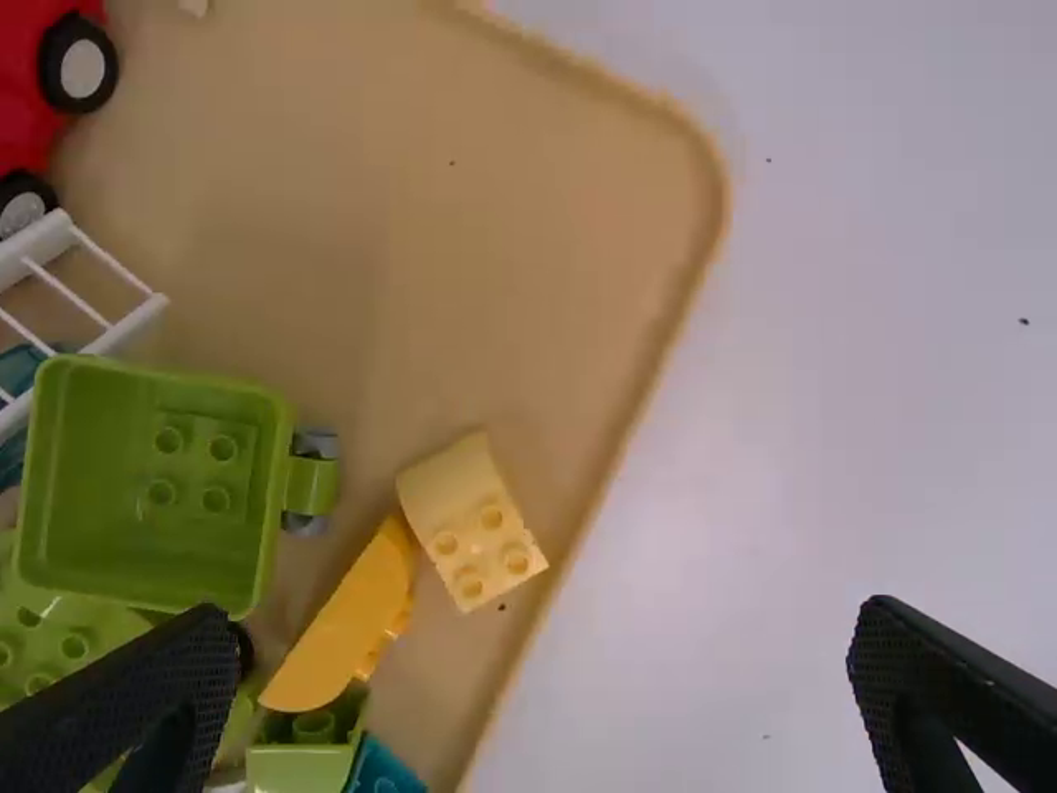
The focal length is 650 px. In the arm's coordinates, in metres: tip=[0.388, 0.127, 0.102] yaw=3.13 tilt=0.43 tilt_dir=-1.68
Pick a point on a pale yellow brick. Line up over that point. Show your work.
Pale yellow brick: pixel (471, 521)
Spot straight below the gripper: (528, 491)
Gap right in the picture ≈ -0.019 m
Gap up in the picture ≈ -0.006 m
Picture right, in the arm's axes = (cos(yaw), sin(yaw)) = (cos(3.13), sin(3.13)) = (-1.000, 0.012)
Picture up, in the arm's axes = (-sin(yaw), cos(yaw)) = (-0.012, -1.000)
Move = gap right · picture right + gap up · picture up = -0.019 · (-1.000, 0.012) + (-0.006) · (-0.012, -1.000) = (0.019, 0.006) m
New position = tip + move = (0.388, 0.127) + (0.019, 0.006) = (0.407, 0.133) m
Length of the move = √(0.019² + 0.006²) = 0.01992 m
Already lined up (within 0.02 m)? 0.01992 < 0.02, so yes
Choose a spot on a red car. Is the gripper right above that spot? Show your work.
Red car: pixel (33, 85)
Spot straight below the gripper: (528, 491)
Gap right in the picture ≈ -0.141 m
Gap up in the picture ≈ 0.123 m
Picture right, in the arm's axes = (cos(yaw), sin(yaw)) = (cos(3.13), sin(3.13)) = (-1.000, 0.012)
Picture up, in the arm's axes = (-sin(yaw), cos(yaw)) = (-0.012, -1.000)
Move = gap right · picture right + gap up · picture up = -0.141 · (-1.000, 0.012) + 0.123 · (-0.012, -1.000) = (0.140, -0.125) m
New position = tip + move = (0.388, 0.127) + (0.140, -0.125) = (0.528, 0.002) m
Length of the move = √(0.140² + (-0.125)²) = 0.188 m
Lined up (within 0.02 m)? 0.188 ≥ 0.02, so no
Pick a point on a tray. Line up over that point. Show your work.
Tray: pixel (398, 217)
Spot straight below the gripper: (528, 491)
Gap right in the picture ≈ -0.043 m
Gap up in the picture ≈ 0.093 m
Picture right, in the arm's axes = (cos(yaw), sin(yaw)) = (cos(3.13), sin(3.13)) = (-1.000, 0.012)
Picture up, in the arm's axes = (-sin(yaw), cos(yaw)) = (-0.012, -1.000)
Move = gap right · picture right + gap up · picture up = -0.043 · (-1.000, 0.012) + 0.093 · (-0.012, -1.000) = (0.042, -0.094) m
New position = tip + move = (0.388, 0.127) + (0.042, -0.094) = (0.430, 0.033) m
Length of the move = √(0.042² + (-0.094)²) = 0.103 m
Already lined up (within 0.02 m)? 0.103 ≥ 0.02, so no
